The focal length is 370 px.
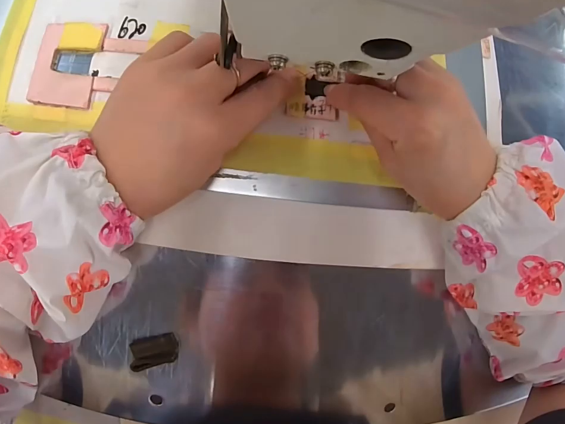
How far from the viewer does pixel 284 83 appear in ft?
0.650

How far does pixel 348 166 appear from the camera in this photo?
22.0 centimetres

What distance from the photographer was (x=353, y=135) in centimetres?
22.3

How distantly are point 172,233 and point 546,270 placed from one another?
0.220 metres

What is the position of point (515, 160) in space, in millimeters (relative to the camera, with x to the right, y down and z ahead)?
(129, -23, 171)

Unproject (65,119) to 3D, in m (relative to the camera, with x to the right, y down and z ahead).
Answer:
(-0.138, -0.054, 0.198)

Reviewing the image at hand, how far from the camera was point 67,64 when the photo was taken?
0.648ft

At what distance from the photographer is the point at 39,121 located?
0.196m

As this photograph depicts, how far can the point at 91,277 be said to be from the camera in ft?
0.525

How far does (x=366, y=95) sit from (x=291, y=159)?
62 mm

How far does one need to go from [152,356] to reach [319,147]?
0.166m

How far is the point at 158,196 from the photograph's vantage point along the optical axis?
6.54 inches

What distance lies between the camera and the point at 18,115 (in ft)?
0.635

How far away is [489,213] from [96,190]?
19.3 cm

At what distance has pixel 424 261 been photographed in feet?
0.751

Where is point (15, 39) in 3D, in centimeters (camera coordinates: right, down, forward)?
(-19.5, -11.6, 19.0)
